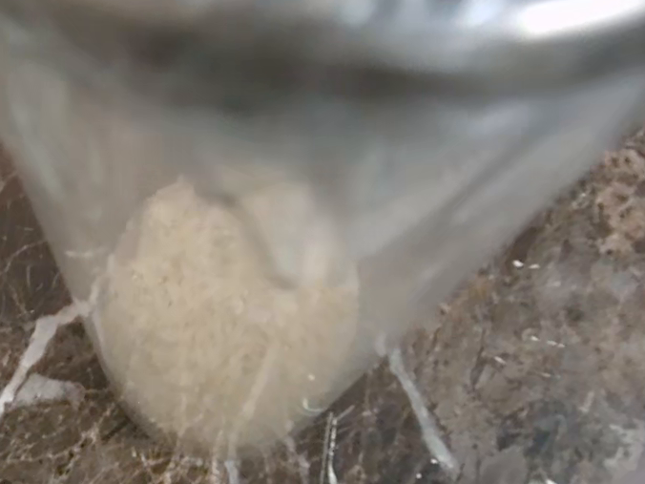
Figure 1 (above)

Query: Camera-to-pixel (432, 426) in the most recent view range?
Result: Approx. 18.2 centimetres
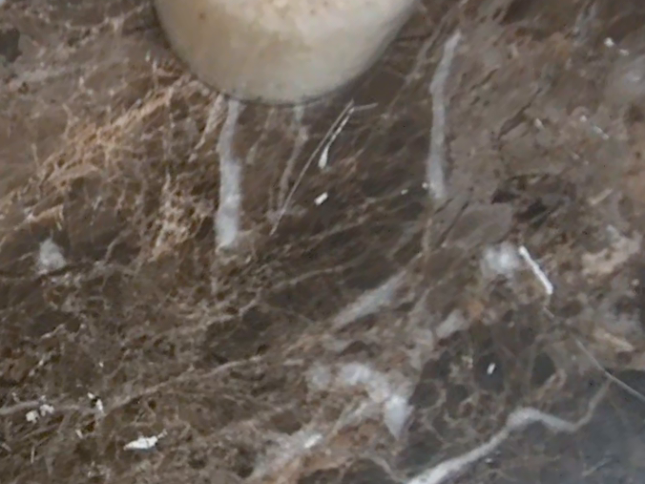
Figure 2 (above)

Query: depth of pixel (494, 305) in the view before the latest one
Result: Approx. 19.8 centimetres
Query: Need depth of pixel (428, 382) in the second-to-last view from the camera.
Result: Approx. 18.6 centimetres
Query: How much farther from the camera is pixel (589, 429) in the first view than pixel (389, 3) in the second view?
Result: 4.1 centimetres
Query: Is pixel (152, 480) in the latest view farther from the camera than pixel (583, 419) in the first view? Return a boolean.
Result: False
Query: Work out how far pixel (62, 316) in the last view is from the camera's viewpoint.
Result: Approx. 15.0 centimetres
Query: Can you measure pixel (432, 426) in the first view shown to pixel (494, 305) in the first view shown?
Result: Approx. 3.6 centimetres
